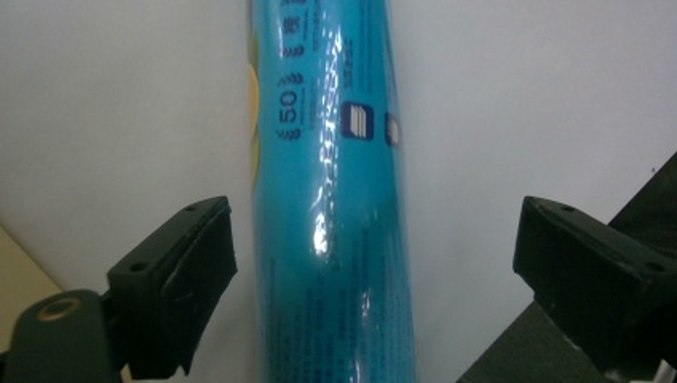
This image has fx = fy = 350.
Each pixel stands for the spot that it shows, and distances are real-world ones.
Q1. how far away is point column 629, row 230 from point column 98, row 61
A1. roughly 281 mm

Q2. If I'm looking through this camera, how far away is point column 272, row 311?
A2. roughly 105 mm

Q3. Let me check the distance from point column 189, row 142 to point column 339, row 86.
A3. roughly 84 mm

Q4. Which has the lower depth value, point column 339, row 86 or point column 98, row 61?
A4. point column 339, row 86

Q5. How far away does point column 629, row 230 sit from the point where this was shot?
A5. roughly 190 mm

